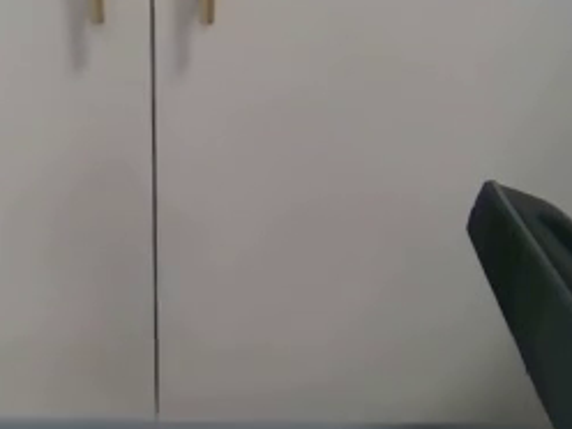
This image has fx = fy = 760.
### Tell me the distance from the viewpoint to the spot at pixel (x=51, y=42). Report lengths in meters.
The spot at pixel (x=51, y=42) sits about 0.581 m away.

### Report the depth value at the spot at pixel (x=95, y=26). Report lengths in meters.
Around 0.579 m.

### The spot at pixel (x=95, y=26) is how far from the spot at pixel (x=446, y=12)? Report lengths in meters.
My estimate is 0.271 m.

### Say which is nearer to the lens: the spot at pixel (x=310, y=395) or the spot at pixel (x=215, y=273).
That would be the spot at pixel (x=215, y=273).

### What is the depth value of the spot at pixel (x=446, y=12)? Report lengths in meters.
Depth: 0.616 m.

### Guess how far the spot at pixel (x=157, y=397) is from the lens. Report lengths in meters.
0.828 m from the camera.

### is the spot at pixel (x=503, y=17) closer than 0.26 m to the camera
Nope

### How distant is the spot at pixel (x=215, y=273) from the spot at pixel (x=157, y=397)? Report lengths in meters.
Close to 0.191 m.

